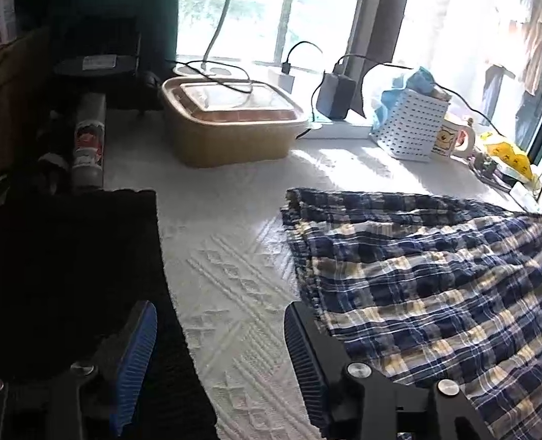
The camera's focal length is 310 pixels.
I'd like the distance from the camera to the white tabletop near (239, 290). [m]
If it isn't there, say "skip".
0.213 m.
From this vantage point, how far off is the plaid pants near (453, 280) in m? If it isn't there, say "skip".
0.245 m.
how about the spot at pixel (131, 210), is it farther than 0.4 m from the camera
Nope.
